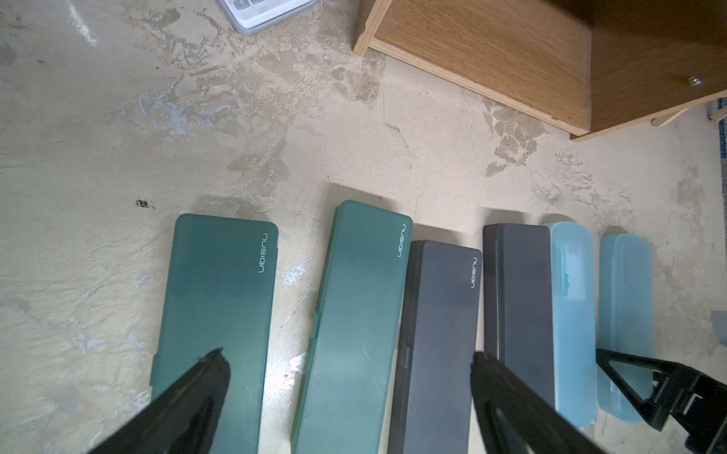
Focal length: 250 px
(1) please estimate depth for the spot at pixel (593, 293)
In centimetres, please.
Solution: 30.2
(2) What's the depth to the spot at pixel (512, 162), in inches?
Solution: 11.8
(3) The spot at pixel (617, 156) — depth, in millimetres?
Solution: 362
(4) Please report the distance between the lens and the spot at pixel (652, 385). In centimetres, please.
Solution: 28.0
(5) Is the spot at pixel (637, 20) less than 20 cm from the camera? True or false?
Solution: False
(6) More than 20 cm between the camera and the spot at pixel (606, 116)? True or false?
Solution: True
